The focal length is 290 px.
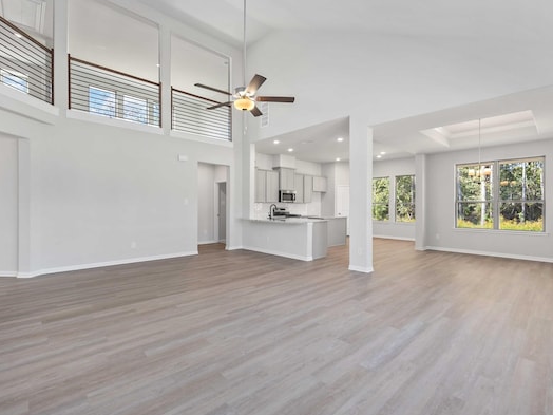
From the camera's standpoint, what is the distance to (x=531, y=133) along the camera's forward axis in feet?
19.0

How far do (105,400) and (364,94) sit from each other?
521 centimetres

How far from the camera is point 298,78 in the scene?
614 cm

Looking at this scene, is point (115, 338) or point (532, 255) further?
point (532, 255)

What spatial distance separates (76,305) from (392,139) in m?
6.24

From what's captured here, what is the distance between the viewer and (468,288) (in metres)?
4.11

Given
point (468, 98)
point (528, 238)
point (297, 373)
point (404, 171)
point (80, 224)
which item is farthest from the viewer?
point (404, 171)

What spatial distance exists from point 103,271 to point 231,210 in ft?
11.0

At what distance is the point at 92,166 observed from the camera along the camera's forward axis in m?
5.51

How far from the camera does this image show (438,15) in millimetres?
3321

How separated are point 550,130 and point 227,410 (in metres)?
7.08

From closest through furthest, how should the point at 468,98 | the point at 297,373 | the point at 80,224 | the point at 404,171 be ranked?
the point at 297,373 → the point at 468,98 → the point at 80,224 → the point at 404,171

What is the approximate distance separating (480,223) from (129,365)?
807 cm

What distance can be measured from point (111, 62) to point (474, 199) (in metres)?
10.2

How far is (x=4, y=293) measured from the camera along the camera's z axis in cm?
392

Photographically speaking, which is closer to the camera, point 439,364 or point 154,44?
point 439,364

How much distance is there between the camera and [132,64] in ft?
25.9

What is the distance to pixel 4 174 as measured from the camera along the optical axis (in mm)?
4813

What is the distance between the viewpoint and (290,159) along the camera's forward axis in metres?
9.32

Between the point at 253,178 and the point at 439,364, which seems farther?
the point at 253,178

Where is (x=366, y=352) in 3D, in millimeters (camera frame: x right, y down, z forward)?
(736, 1171, 2315)

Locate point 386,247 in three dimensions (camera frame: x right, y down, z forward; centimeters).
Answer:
(314, 114, 809)

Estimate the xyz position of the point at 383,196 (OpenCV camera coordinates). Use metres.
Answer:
(3.89, -0.38, 10.32)
